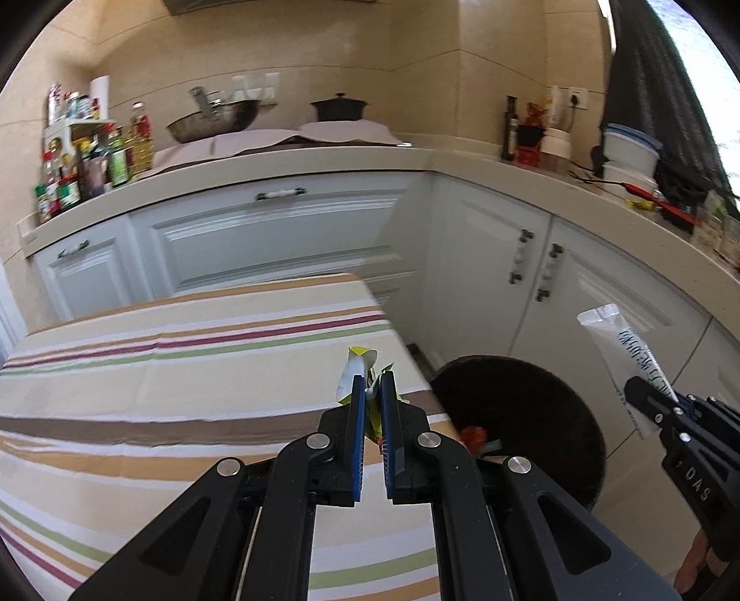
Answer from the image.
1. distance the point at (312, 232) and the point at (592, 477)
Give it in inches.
29.7 inches.
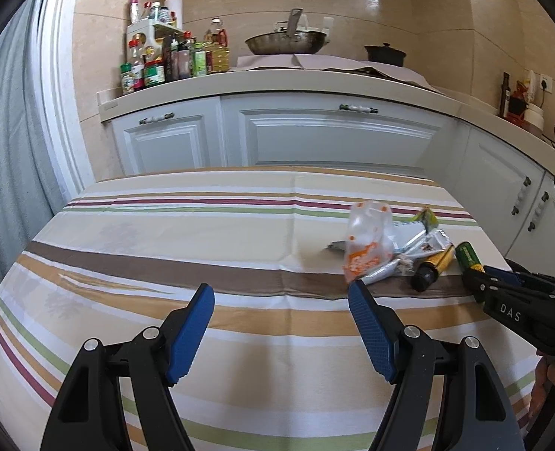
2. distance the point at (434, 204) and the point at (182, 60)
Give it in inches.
30.7 inches.
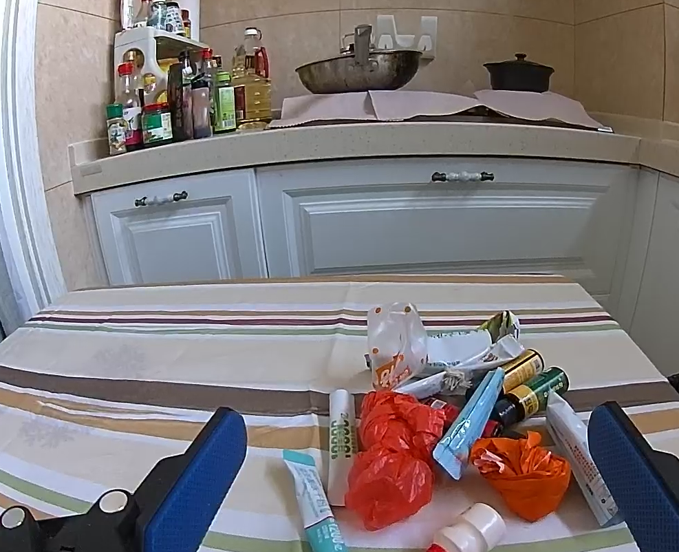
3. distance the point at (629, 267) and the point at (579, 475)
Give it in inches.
32.0 inches.
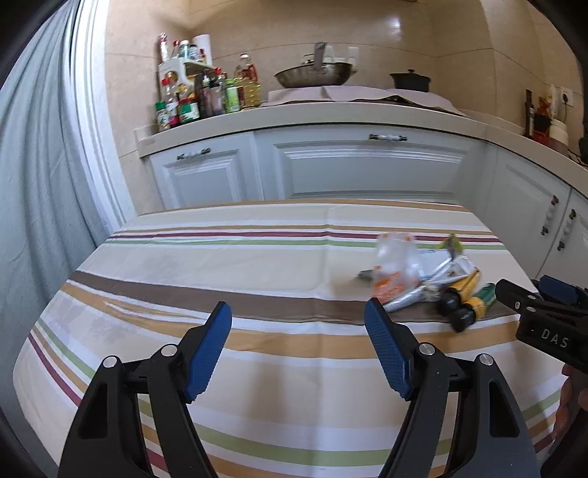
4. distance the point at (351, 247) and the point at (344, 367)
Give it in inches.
6.4 inches.
